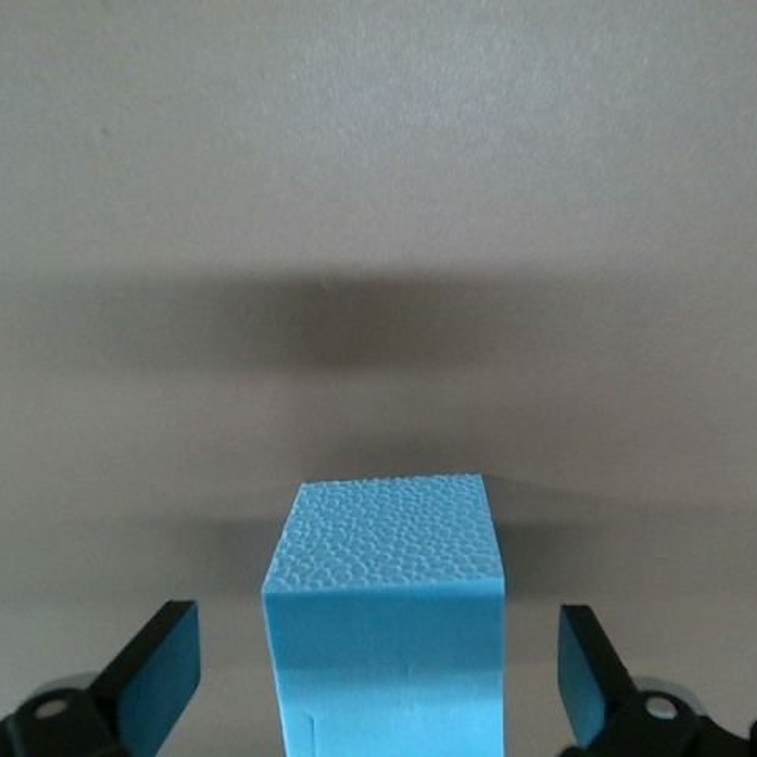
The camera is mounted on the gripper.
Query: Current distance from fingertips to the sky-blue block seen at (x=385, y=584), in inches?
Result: 0.9 in.
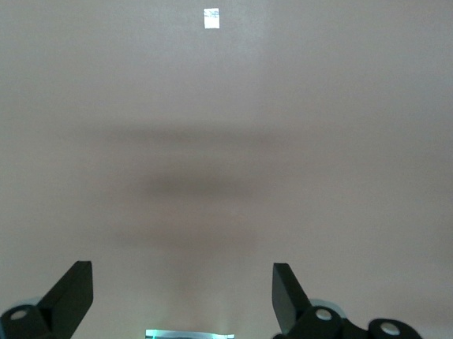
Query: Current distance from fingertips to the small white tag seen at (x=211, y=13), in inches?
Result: 17.3 in.
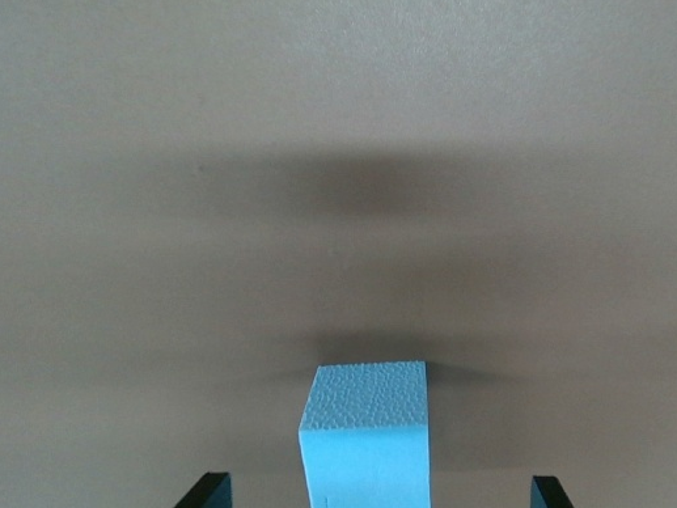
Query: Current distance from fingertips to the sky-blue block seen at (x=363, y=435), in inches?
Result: 2.6 in.
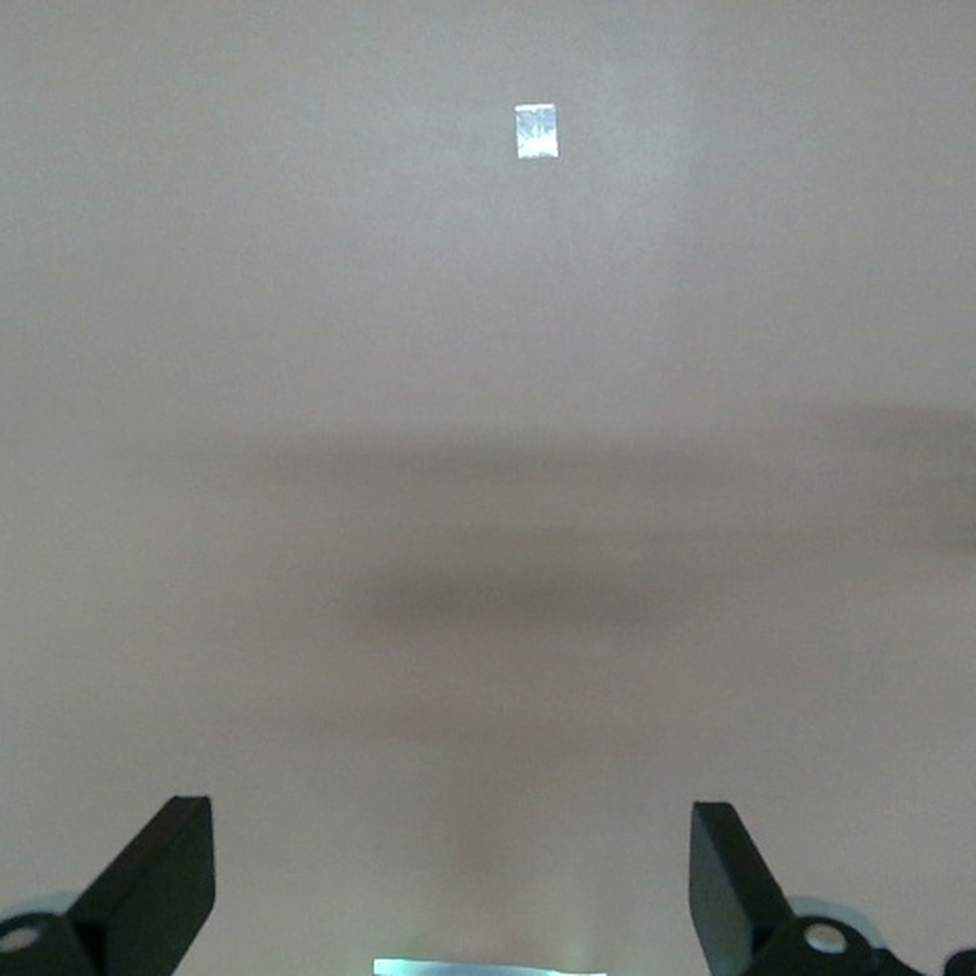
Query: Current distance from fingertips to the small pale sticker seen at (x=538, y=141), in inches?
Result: 17.4 in.
